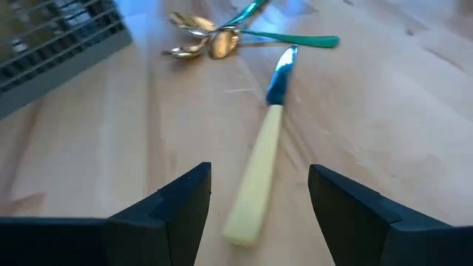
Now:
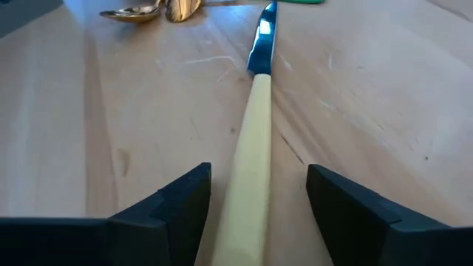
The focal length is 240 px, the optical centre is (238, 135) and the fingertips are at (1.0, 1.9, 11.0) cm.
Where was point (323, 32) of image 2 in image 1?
[331, 72]
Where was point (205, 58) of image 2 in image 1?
[235, 89]
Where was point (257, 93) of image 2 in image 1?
[270, 118]
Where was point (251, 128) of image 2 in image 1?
[263, 145]
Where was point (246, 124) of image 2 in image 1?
[259, 142]
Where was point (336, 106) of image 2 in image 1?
[332, 133]
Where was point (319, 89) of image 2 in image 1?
[321, 119]
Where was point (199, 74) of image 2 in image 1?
[230, 102]
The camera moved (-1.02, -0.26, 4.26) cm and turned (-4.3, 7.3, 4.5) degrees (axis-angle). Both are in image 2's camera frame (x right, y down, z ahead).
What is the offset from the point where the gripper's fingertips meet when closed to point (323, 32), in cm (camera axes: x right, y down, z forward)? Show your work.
In image 1: (331, 72)
Lens distortion: small
Without the rotation = (331, 72) rotated by (4.3, -7.3, -4.5) degrees = (293, 49)
Shift in x = 293 - 323 = -30 px
Pixels from centre = 293 - 238 = 55 px
Depth = (focal length * move right - pixels from centre * move ahead) / shift = (240 * (-1.02) - 55 * 4.26) / (-30) = (-244.8 - 234.3) / (-30) = -479.1 / (-30) = 16.0 cm
Right of the camera = (x - centre x) * depth / focal length = (323 - 238) * 16.0 / 240 = 5.7 cm
Down from the camera = (y - centre y) * depth / focal length = (32 - 135) * 16.0 / 240 = -6.9 cm
From the fingertips = (right, down, depth) - fingertips = (5.7, -6.9, 16.0) - (1.0, 1.9, 11.0) = (4.7, -8.8, 5.0) cm
Is that point where the fingertips would close? no
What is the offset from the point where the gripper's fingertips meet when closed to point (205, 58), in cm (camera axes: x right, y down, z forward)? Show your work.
In image 1: (235, 89)
Lens distortion: small
Without the rotation = (235, 89) rotated by (4.3, -7.3, -4.5) degrees = (199, 71)
Shift in y = 71 - 58 = 13 px
Pixels from centre = 71 - 135 = -64 px
Depth = (focal length * move down - pixels from centre * move ahead) / shift = (240 * (-0.26) - (-64) * 4.26) / 13 = (-62.4 - (-272.64)) / 13 = 210.24 / 13 = 16.2 cm
Right of the camera = (x - centre x) * depth / focal length = (205 - 238) * 16.2 / 240 = -2.2 cm
Down from the camera = (y - centre y) * depth / focal length = (58 - 135) * 16.2 / 240 = -5.2 cm
From the fingertips = (right, down, depth) - fingertips = (-2.2, -5.2, 16.2) - (1.0, 1.9, 11.0) = (-3.2, -7.1, 5.2) cm
Is that point where the fingertips would close? no
